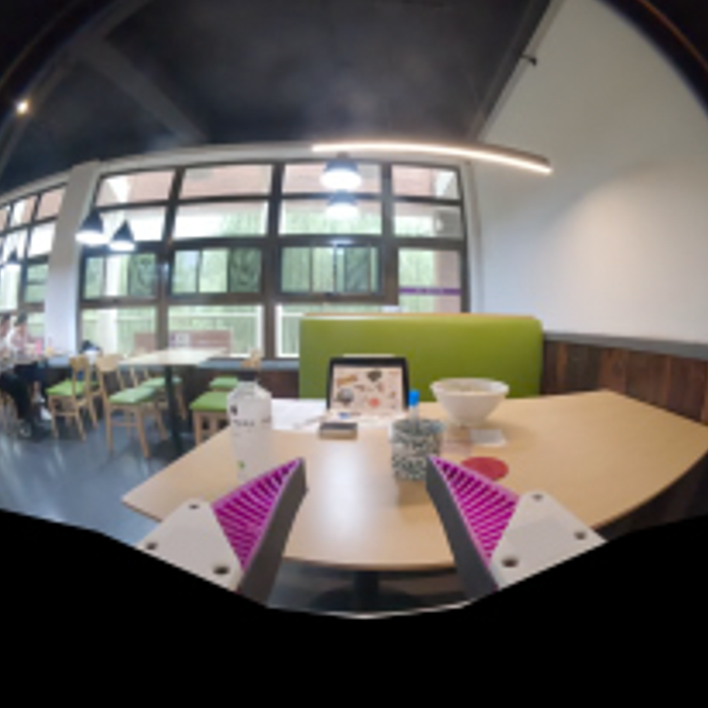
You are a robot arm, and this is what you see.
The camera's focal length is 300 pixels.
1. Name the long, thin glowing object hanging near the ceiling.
It is a linear ceiling light.
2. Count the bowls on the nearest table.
One bowl.
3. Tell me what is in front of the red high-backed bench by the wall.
The bench is green, with a table in front.
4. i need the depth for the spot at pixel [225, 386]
~2.6 meters
